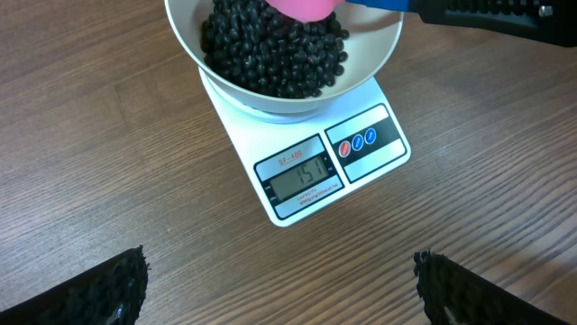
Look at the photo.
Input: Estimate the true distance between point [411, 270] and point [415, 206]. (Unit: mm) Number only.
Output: 61
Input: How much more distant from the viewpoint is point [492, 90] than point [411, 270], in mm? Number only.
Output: 51
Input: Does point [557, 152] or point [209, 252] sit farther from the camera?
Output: point [557, 152]
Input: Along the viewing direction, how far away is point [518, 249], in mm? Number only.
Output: 296
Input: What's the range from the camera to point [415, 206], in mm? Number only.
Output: 291
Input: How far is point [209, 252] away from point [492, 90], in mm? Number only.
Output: 350
